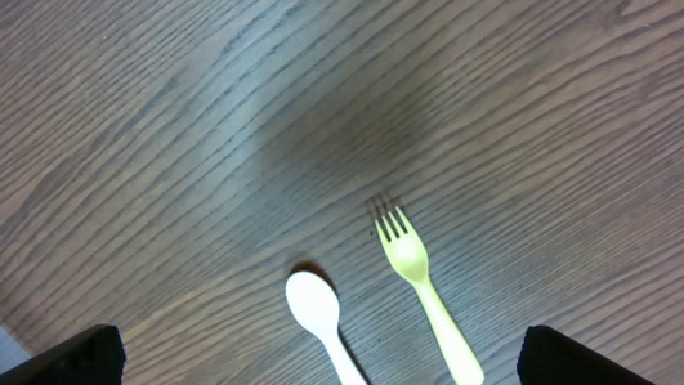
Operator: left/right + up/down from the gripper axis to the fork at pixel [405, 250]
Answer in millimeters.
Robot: Shift 60mm right and 78mm down.
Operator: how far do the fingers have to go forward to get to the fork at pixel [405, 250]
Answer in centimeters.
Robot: 16.9cm along the approach axis.
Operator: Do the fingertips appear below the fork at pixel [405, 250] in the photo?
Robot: Yes.
